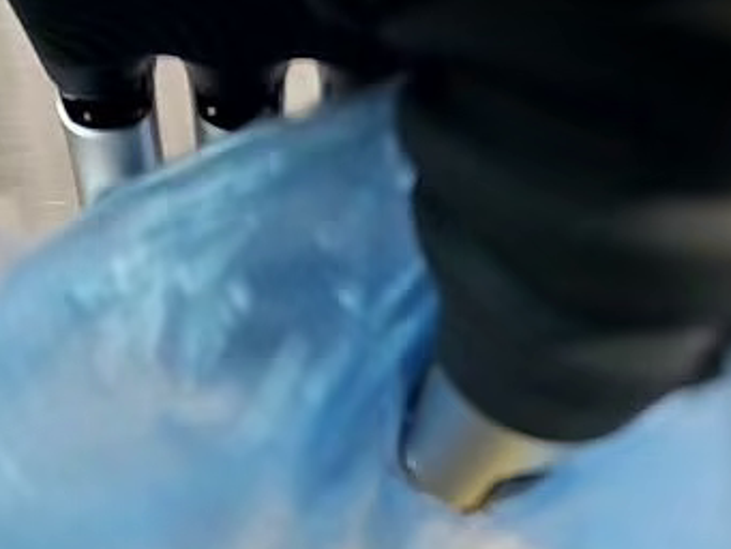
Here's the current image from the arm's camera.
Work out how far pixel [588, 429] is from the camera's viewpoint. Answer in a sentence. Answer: Pixel [588, 429] is at a depth of 2.8 inches.
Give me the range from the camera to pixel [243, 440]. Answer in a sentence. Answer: Pixel [243, 440] lies at roughly 3.6 inches from the camera.
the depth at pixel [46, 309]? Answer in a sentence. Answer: The distance from the camera to pixel [46, 309] comes out to 3.6 inches.
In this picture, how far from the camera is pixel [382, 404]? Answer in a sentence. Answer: Measured from the camera, pixel [382, 404] is 3.5 inches away.
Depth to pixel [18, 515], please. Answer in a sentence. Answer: The depth of pixel [18, 515] is 3.6 inches.
